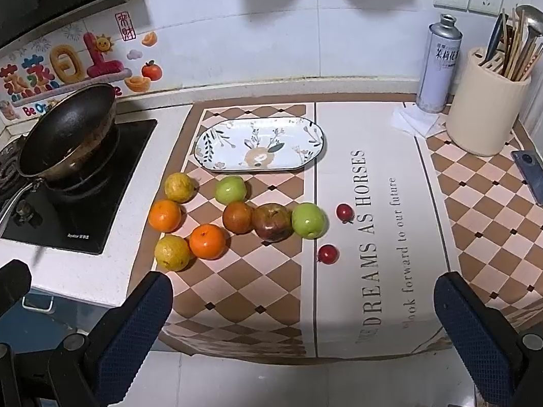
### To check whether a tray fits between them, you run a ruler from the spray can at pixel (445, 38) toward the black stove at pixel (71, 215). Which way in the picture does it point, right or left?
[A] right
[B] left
B

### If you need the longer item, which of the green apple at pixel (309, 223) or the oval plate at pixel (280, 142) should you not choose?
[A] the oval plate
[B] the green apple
B

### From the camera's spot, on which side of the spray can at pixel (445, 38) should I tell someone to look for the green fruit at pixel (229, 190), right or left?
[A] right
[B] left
B

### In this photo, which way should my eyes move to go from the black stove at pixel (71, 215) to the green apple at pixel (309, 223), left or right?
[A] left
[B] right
B

